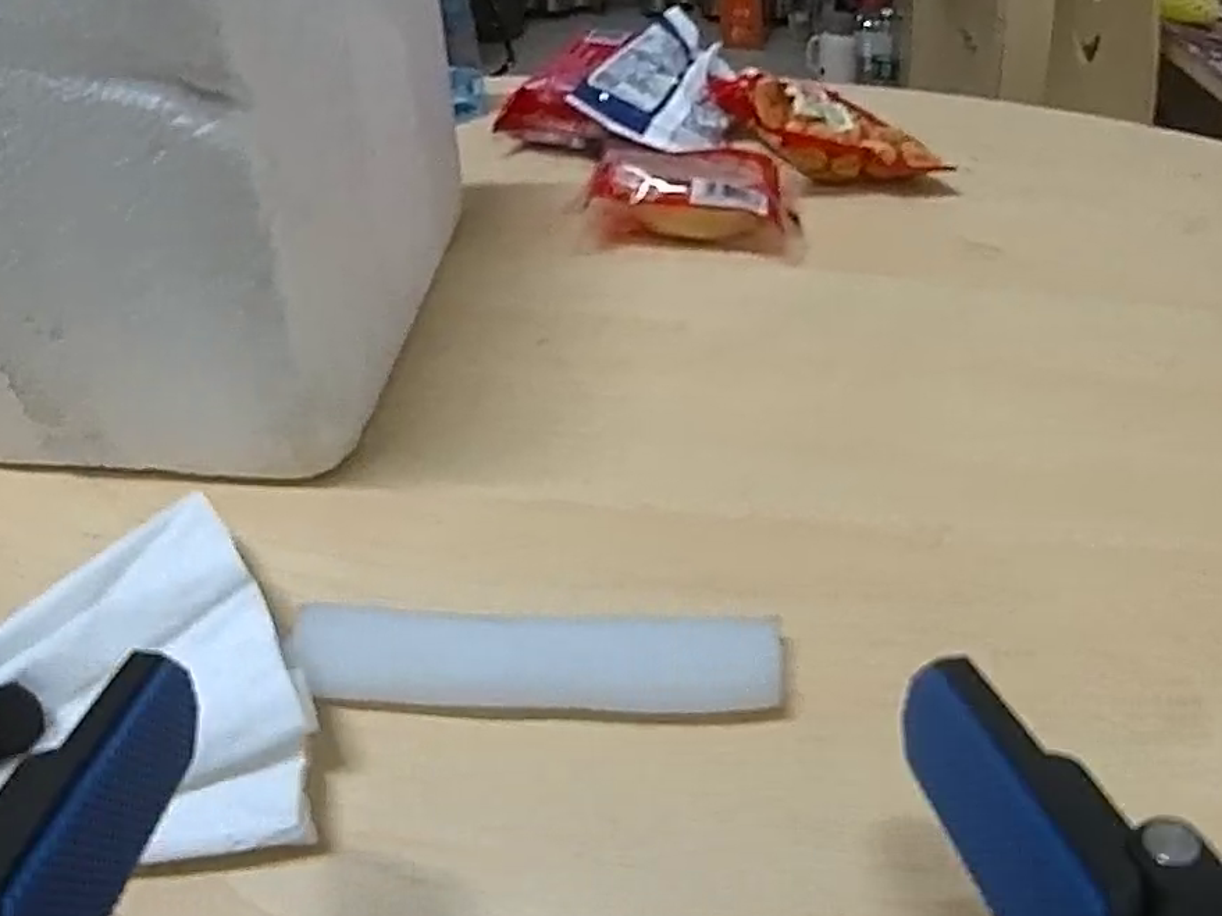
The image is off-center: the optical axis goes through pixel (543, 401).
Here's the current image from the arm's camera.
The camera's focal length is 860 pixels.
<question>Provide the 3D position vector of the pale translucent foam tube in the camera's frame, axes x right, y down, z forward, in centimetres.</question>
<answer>(-0.2, 5.1, 17.2)</answer>
